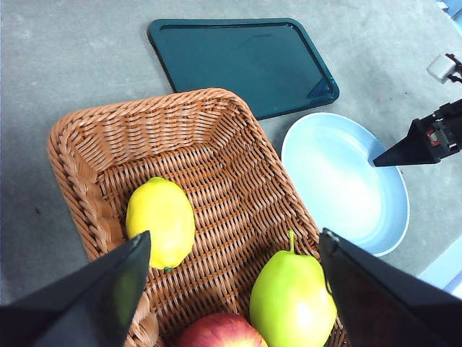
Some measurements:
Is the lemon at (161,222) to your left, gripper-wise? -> Yes.
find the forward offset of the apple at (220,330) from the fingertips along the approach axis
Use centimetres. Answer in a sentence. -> Along the tool axis, the apple at (220,330) sits beyond the tool tip by 8 cm.
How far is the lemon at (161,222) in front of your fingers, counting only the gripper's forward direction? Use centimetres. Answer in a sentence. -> The fingertips would draw level with the lemon at (161,222) after a forward move of 12 cm.
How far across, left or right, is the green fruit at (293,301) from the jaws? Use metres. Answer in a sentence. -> Taken left-right from the claw, the green fruit at (293,301) is located 0.05 m to the right.
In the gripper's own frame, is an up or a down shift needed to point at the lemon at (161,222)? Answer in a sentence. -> In the gripper's frame, pointing straight at the lemon at (161,222) requires the gripper to move down.
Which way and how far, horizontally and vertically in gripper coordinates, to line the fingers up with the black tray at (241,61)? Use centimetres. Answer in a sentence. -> To center the black tray at (241,61) on the tool axis, the gripper moves 1 cm to the right and 6 cm up.
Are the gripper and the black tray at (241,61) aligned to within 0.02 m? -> No.
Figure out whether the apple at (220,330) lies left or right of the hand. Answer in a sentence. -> With respect to the fingers, the apple at (220,330) is located on the left.
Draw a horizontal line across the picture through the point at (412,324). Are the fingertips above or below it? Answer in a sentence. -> The fingertips appear above the point at (412,324) in the picture.
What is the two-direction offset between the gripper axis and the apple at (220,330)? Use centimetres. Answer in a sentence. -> To center the apple at (220,330) on the tool axis, the gripper moves 1 cm to the left and 12 cm down.
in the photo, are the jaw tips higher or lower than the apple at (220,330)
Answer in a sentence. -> In the photo, the jaw tips appear higher than the apple at (220,330).
